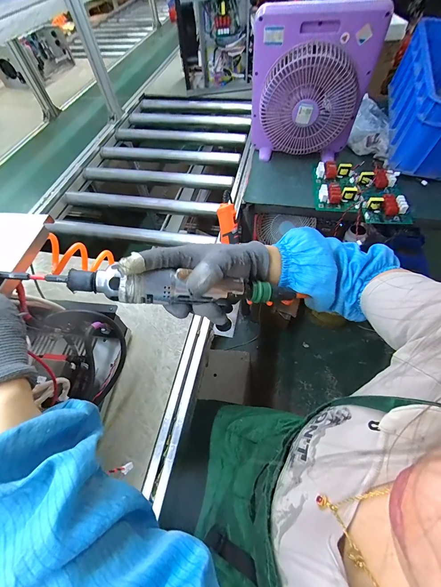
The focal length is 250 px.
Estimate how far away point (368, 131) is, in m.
0.83
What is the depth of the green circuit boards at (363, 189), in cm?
74.9
